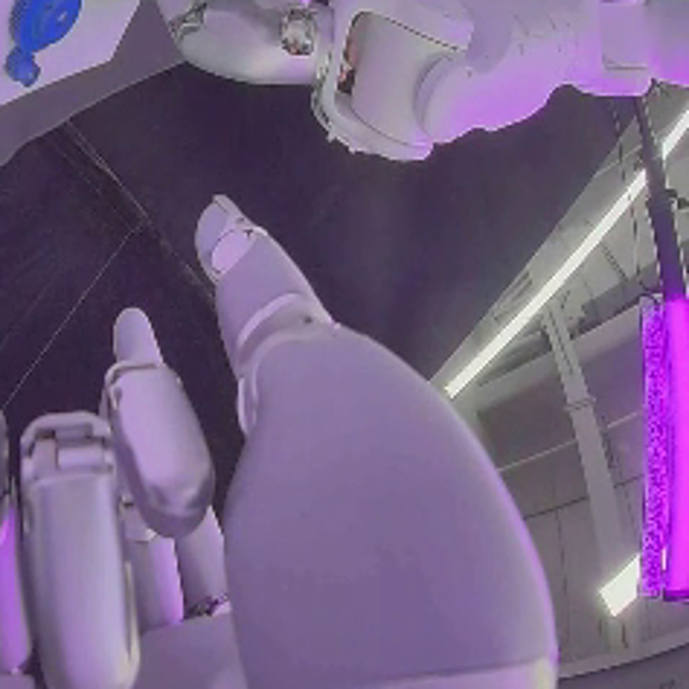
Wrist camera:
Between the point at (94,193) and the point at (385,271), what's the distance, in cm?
Looks like 85.9 centimetres.
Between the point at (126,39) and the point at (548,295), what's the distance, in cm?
Looks like 256.3 centimetres.
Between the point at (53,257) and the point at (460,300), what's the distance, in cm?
Looks like 124.2 centimetres.
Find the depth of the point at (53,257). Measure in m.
Somewhere near 0.660 metres.
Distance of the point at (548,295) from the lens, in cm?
It's roughly 239.2 centimetres from the lens.
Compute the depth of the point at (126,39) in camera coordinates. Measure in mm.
Close to 335 millimetres.
